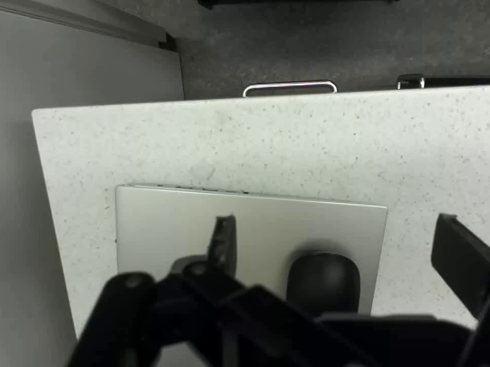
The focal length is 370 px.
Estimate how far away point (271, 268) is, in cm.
34.9
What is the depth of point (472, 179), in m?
0.324
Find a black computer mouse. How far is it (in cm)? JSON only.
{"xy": [324, 282], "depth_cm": 31.1}
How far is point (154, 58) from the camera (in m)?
1.008
